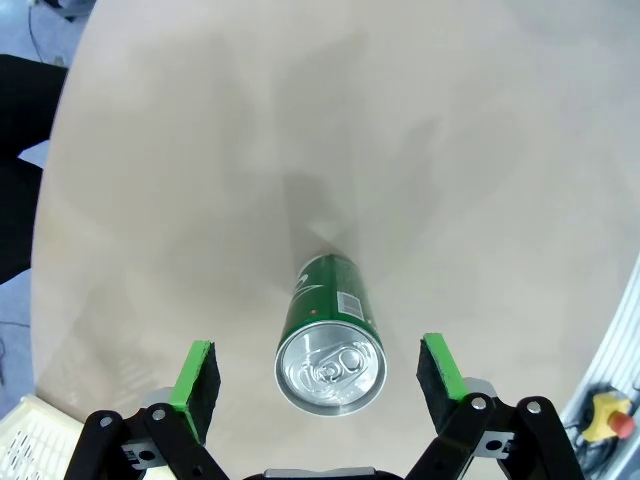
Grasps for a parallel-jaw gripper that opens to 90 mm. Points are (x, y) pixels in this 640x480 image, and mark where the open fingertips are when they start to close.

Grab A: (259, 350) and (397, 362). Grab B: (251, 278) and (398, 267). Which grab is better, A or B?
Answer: A

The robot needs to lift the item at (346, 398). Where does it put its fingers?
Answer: [[262, 342], [399, 339]]

